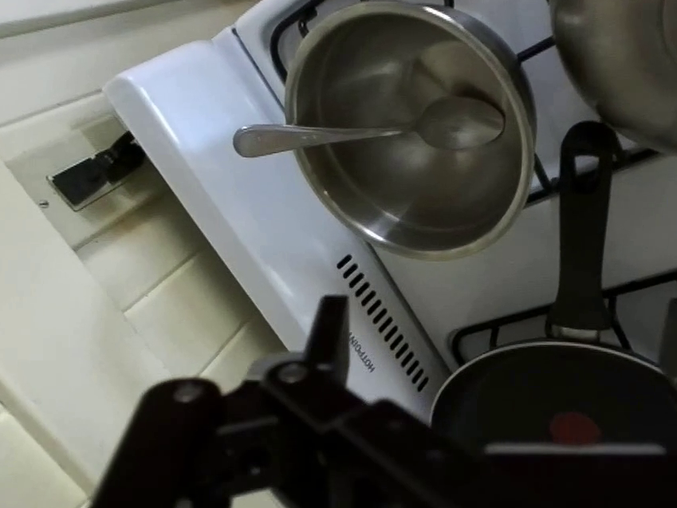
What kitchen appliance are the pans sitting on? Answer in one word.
Stove
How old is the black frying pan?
The photo can't show how old the frying pan is.
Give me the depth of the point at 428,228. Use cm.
~41.2 centimeters
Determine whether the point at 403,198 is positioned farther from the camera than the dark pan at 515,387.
no
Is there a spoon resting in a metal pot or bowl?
Yes, there is.
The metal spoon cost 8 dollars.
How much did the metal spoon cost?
8 dollars
